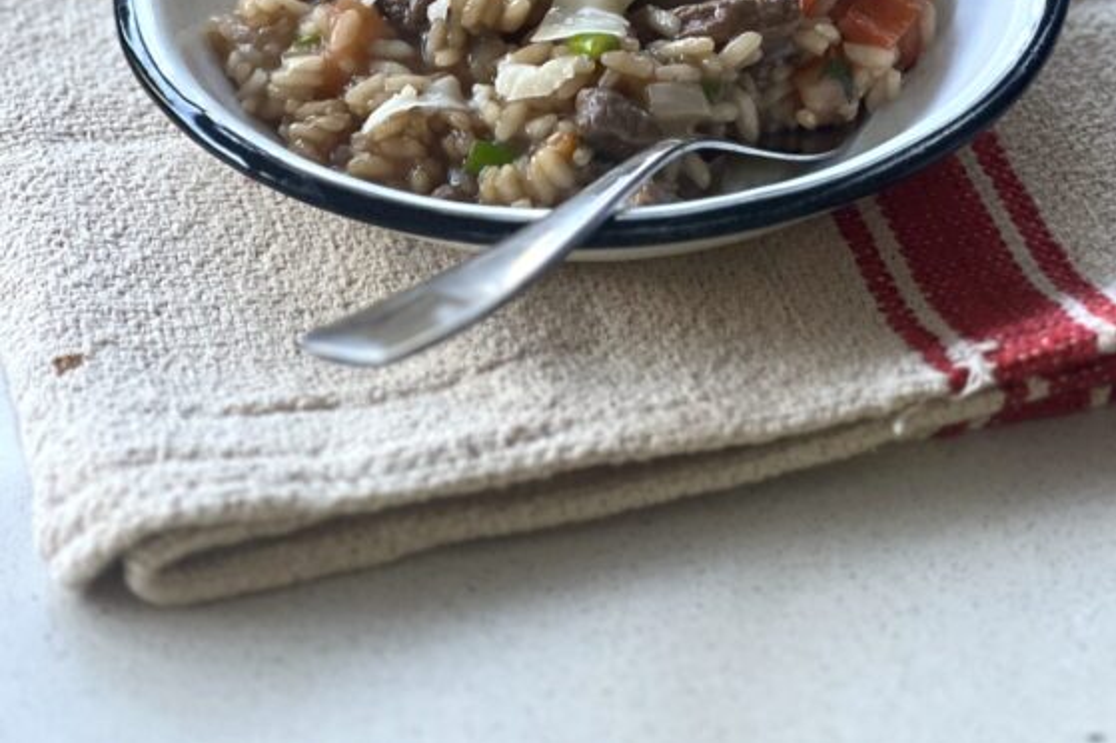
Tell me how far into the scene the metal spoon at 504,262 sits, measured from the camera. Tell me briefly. Looking through the camera, the metal spoon at 504,262 is about 61.6cm away.
